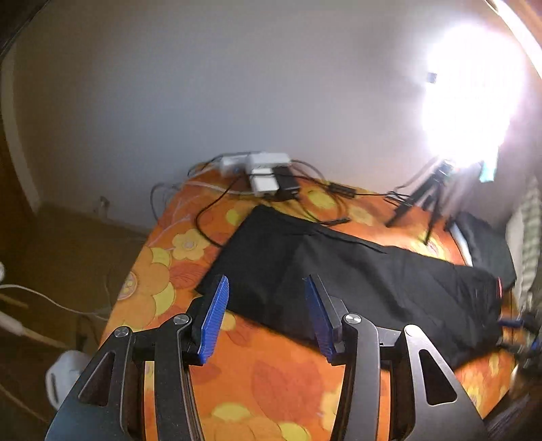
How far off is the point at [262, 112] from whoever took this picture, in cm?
Around 38.9 cm.

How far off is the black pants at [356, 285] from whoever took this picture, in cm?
Around 28.9 cm.

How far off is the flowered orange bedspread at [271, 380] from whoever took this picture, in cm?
Around 18.8 cm.

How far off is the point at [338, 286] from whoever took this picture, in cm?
Around 28.5 cm.

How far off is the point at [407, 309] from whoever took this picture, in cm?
Around 26.2 cm.

